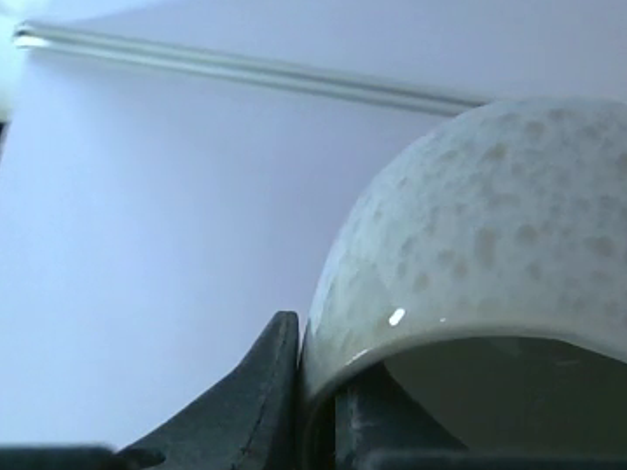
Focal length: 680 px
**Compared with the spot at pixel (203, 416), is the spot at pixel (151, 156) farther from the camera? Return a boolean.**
True

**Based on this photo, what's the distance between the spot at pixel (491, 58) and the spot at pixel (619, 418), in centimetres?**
74.7

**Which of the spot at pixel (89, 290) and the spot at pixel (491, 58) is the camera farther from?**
spot at pixel (89, 290)

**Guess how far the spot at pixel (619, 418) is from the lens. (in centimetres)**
13.4

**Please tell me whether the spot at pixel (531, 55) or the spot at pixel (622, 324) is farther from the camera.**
spot at pixel (531, 55)

